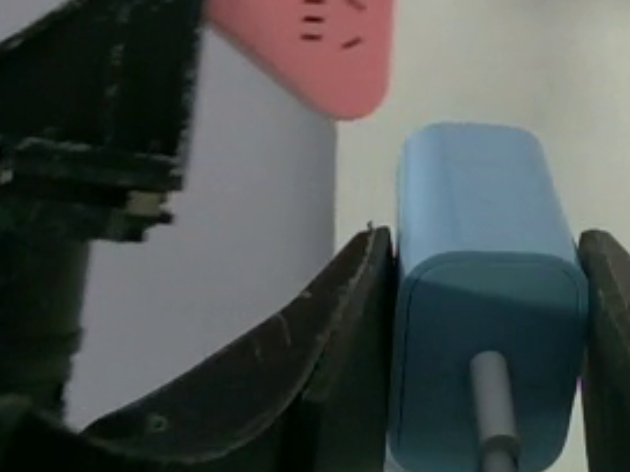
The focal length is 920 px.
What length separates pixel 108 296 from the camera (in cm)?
69.9

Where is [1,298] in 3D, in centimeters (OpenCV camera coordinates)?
(-8.8, 1.7, 28.6)

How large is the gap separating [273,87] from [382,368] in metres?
0.59

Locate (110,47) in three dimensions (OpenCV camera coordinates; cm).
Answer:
(-6.0, -5.7, 28.5)

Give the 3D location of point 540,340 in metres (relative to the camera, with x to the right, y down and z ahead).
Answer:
(0.031, 0.014, 0.124)

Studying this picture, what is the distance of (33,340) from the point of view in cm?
29.3

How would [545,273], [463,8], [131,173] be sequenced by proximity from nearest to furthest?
[545,273]
[131,173]
[463,8]

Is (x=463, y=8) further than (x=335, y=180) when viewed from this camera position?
No

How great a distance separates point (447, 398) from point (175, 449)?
0.07 meters

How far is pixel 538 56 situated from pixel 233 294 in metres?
0.37

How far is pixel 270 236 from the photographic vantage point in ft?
2.40

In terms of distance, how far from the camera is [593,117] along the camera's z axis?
1.323ft

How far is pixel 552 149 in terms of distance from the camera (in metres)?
0.44

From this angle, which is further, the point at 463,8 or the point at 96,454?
the point at 463,8

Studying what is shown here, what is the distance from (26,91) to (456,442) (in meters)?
0.19

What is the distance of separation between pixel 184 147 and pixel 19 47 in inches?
2.12

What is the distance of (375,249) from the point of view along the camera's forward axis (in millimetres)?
134

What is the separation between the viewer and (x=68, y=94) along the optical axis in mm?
282

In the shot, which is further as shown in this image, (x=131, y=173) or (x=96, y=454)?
(x=131, y=173)

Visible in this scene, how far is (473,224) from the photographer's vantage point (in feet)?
0.42

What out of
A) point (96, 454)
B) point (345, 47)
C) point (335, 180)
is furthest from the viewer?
point (335, 180)

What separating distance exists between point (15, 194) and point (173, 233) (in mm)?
427

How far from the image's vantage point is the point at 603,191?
0.40 metres
